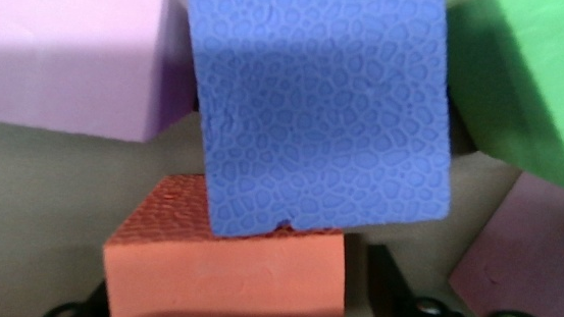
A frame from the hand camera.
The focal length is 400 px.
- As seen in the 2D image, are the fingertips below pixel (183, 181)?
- yes
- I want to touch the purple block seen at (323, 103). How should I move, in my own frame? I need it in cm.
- right 1.9 centimetres / up 7.0 centimetres / back 6.7 centimetres
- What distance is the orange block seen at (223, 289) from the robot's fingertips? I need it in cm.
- 6.9 centimetres
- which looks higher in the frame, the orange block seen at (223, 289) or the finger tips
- the finger tips
